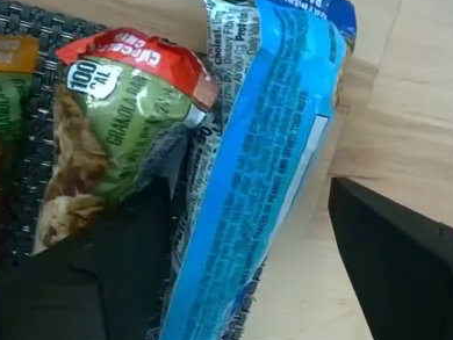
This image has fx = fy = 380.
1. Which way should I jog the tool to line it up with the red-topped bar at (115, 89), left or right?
left
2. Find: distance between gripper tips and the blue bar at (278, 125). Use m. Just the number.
0.039
